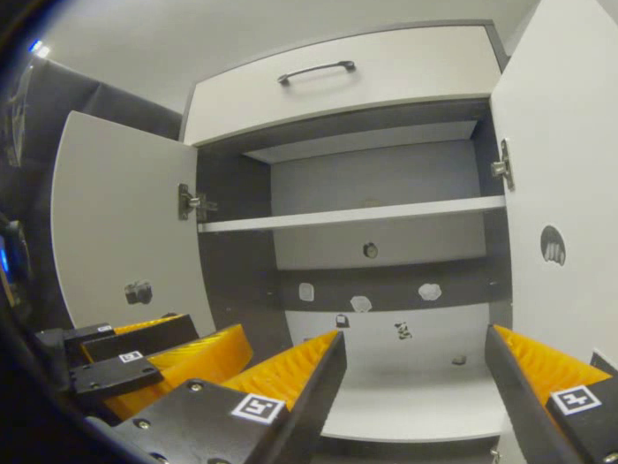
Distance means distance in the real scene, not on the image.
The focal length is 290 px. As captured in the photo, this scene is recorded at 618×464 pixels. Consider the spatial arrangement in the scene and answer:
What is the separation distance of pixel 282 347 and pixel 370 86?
61.5 cm

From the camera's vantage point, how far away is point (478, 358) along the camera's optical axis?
489 millimetres

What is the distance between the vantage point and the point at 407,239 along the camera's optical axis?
0.537 m

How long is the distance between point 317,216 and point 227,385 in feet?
0.887

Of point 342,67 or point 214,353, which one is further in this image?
point 342,67

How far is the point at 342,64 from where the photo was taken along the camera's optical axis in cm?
33.1

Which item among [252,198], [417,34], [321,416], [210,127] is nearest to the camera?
[321,416]

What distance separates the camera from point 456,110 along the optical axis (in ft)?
1.013

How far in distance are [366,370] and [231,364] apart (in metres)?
0.557

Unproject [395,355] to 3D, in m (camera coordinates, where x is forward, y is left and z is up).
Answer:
(0.561, -0.174, -0.324)

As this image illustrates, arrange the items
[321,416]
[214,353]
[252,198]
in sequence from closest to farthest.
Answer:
[321,416], [214,353], [252,198]

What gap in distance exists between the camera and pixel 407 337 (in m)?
0.549

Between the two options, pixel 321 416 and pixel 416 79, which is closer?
pixel 321 416

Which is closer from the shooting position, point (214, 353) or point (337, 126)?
point (214, 353)

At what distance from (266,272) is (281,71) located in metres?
0.445

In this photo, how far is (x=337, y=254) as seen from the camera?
0.594 metres

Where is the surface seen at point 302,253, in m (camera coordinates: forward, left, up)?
(0.623, 0.016, -0.053)

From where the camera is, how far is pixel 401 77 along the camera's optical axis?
0.309 metres

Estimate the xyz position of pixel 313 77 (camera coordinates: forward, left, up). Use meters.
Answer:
(0.355, 0.012, 0.251)

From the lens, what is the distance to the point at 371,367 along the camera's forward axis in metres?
0.584

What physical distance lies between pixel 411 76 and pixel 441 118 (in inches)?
3.50

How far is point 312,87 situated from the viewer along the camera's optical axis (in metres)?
0.354

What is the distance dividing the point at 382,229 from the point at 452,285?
19.7 centimetres
